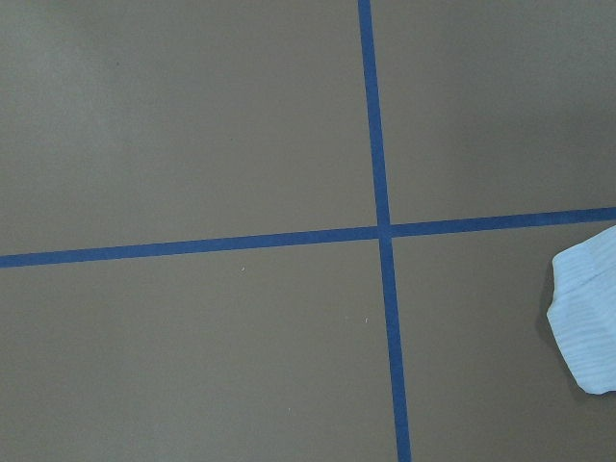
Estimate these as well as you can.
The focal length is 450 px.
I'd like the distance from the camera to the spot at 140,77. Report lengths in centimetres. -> 37.4 centimeters
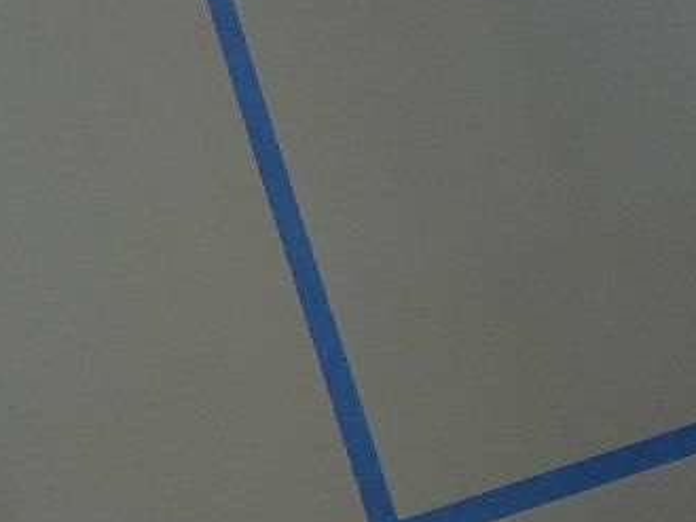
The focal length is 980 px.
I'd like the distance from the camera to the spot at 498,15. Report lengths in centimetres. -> 38.2 centimeters
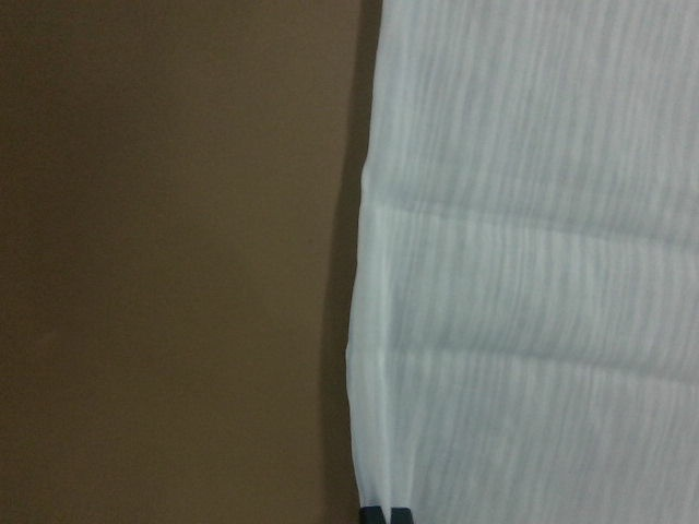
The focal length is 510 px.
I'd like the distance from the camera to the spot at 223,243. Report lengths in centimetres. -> 15.7 centimeters
